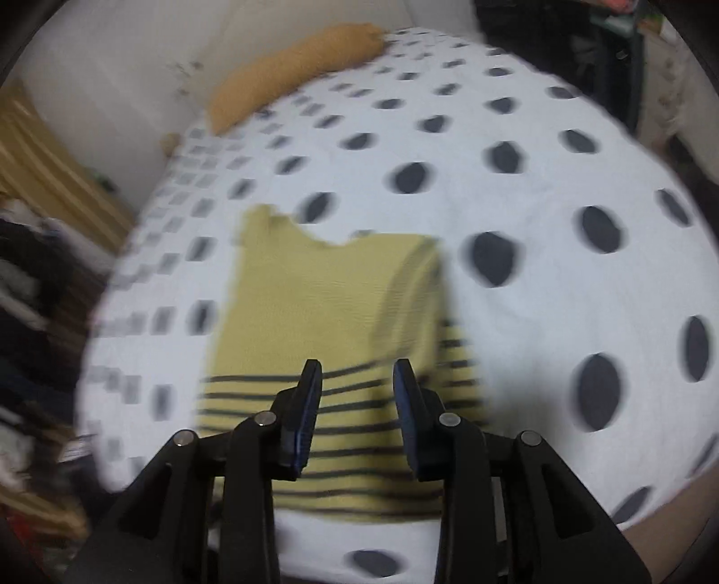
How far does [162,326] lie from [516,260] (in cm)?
57.6

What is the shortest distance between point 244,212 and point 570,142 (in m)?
0.566

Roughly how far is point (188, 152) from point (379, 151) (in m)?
1.188

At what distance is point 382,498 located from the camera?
0.505 ft

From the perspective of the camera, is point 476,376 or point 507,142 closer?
point 476,376

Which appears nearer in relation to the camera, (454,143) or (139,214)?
(454,143)

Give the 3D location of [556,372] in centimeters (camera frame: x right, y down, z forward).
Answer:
(16.3, 6.2, 17.5)

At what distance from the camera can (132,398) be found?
389mm

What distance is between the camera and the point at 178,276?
49.1 centimetres

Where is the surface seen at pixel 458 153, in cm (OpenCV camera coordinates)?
(14.6, -20.3, 33.7)

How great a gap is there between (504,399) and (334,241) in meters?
0.261

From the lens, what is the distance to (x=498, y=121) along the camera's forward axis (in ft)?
1.097

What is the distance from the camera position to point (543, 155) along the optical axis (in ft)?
0.889

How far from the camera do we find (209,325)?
376 mm

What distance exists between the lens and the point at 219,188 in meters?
0.606

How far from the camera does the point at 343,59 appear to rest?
2.410ft

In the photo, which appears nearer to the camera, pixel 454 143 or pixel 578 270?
pixel 578 270

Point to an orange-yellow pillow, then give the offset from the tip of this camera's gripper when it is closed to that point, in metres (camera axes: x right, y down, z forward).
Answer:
(292,72), offset (-0.245, -0.892, 0.648)
